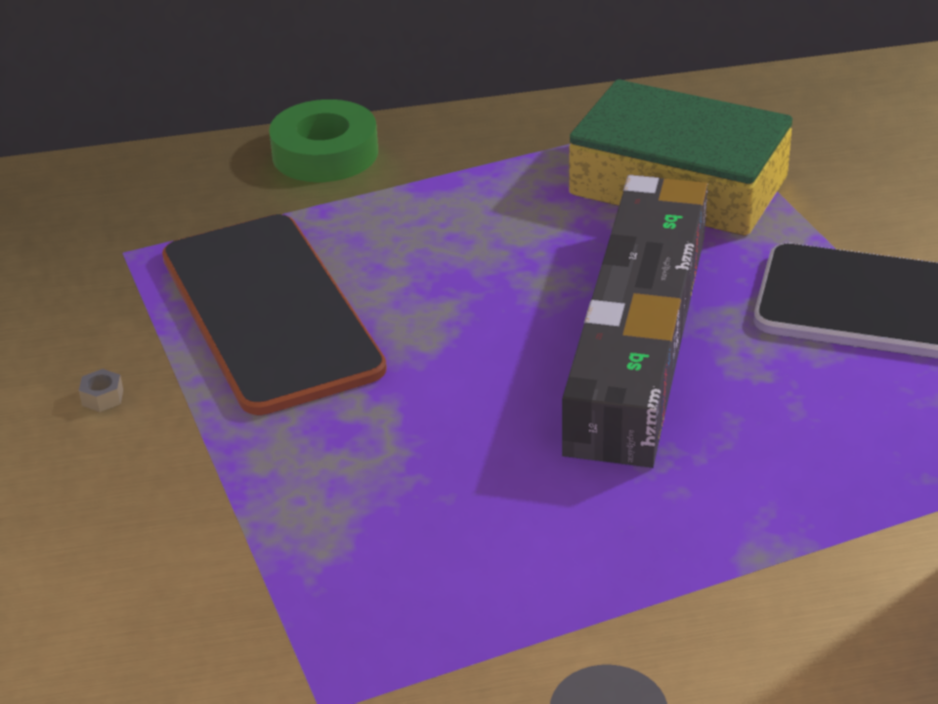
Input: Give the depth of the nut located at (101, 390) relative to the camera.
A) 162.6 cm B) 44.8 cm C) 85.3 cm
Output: C)
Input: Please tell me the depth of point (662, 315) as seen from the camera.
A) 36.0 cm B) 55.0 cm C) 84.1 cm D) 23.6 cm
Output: C)
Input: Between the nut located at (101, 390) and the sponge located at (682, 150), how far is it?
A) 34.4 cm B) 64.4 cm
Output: A)
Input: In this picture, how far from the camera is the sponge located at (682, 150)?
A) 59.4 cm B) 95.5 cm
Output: B)
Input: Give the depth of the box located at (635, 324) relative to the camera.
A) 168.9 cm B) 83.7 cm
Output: B)
